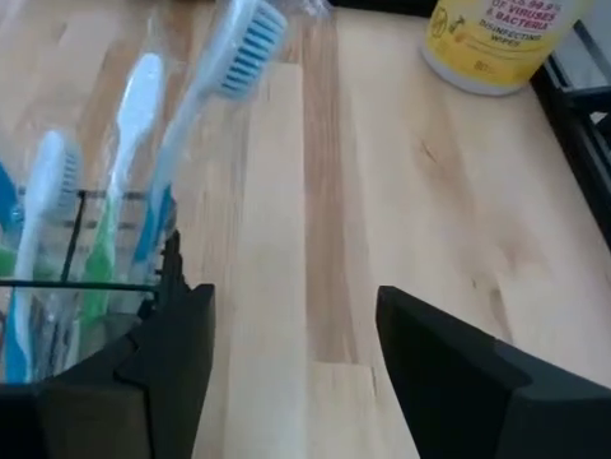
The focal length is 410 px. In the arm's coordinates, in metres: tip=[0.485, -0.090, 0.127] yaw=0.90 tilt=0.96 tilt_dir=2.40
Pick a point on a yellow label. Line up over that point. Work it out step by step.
Yellow label: pixel (493, 37)
Going straight down, the gripper lands at: (250, 408)
Error right in the picture: about 0.191 m
Error up in the picture: about 0.276 m
Picture right, in the arm's axes = (cos(yaw), sin(yaw)) = (cos(0.90), sin(0.90)) = (0.622, 0.783)
Picture up, in the arm's axes = (-sin(yaw), cos(yaw)) = (-0.783, 0.622)
Move = error right * picture right + error up * picture up = 0.191 * (0.622, 0.783) + 0.276 * (-0.783, 0.622) = (-0.097, 0.321) m
Goal = tip + move = (0.485, -0.090) + (-0.097, 0.321) = (0.388, 0.231) m
Distance to move = sqrt((-0.097)^2 + 0.321^2) = 0.335 m
Lined up before moving (within 0.02 m)? 0.335 >= 0.02, so no
